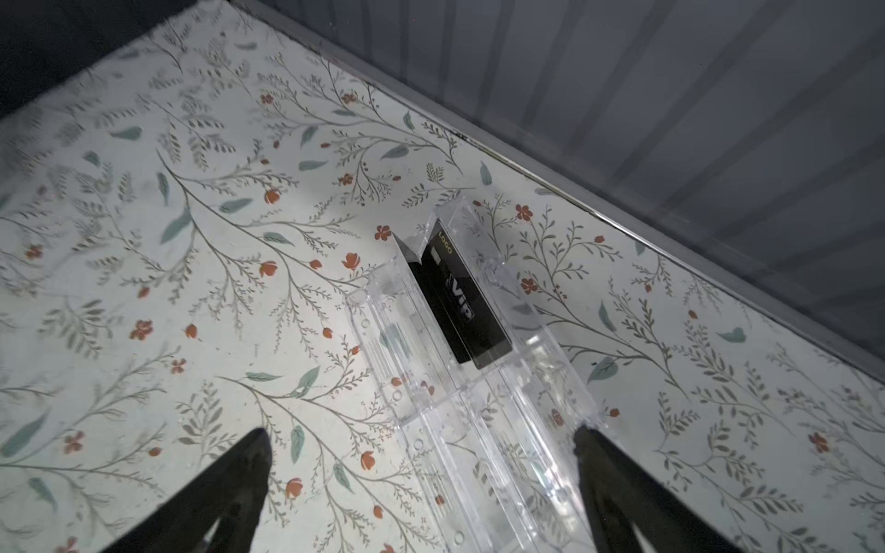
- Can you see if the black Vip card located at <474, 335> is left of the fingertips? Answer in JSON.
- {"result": false}
